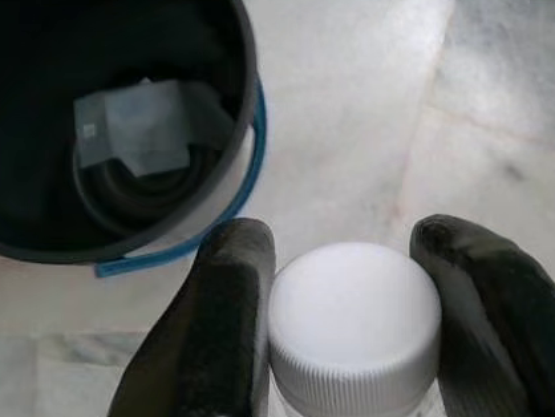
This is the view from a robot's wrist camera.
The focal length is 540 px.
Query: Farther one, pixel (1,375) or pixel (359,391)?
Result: As for pixel (1,375) and pixel (359,391), the farther away is pixel (1,375).
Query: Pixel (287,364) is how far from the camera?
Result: Pixel (287,364) sits 78 millimetres from the camera.
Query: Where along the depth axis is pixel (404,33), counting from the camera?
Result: The distance between the lens and pixel (404,33) is 702 millimetres.
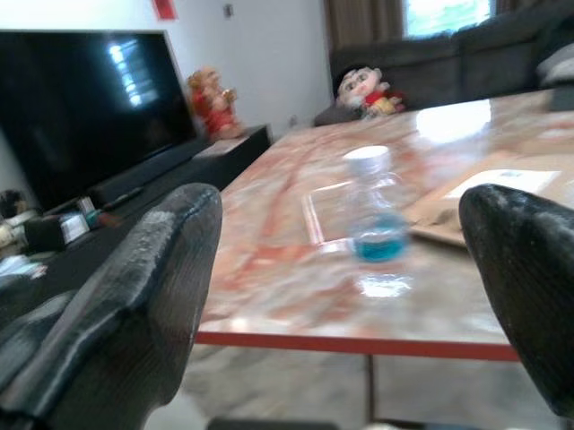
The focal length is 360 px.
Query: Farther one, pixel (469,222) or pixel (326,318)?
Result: As for pixel (469,222) and pixel (326,318), the farther away is pixel (326,318).
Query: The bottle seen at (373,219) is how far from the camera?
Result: The bottle seen at (373,219) sits 297 millimetres from the camera.
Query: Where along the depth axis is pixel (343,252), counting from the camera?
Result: The distance between the lens and pixel (343,252) is 407 millimetres.
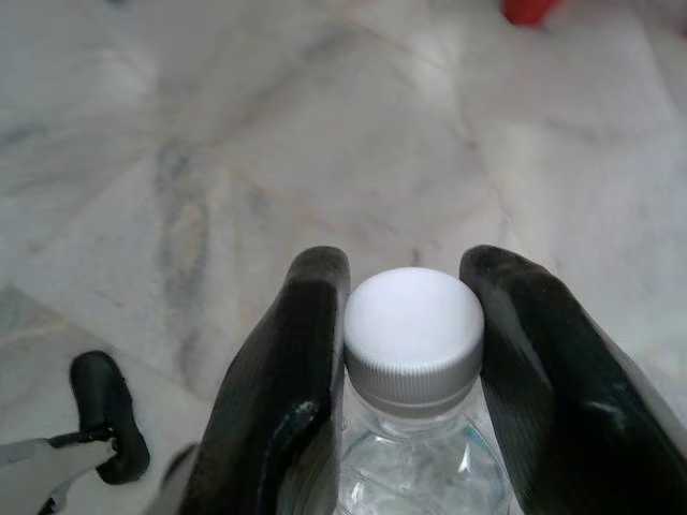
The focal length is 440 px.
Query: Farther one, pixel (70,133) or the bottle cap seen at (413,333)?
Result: As for pixel (70,133) and the bottle cap seen at (413,333), the farther away is pixel (70,133).
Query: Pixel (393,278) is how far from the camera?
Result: Pixel (393,278) sits 91 millimetres from the camera.
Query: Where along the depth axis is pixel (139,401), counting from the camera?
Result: The distance between the lens and pixel (139,401) is 641 millimetres.
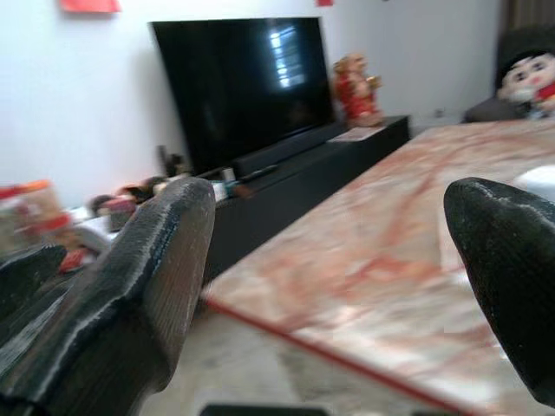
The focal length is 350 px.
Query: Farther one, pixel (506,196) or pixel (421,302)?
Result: As for pixel (506,196) and pixel (421,302), the farther away is pixel (421,302).
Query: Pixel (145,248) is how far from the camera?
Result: Pixel (145,248) sits 61 millimetres from the camera.
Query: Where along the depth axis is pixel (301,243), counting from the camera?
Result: The distance between the lens and pixel (301,243) is 476 millimetres.
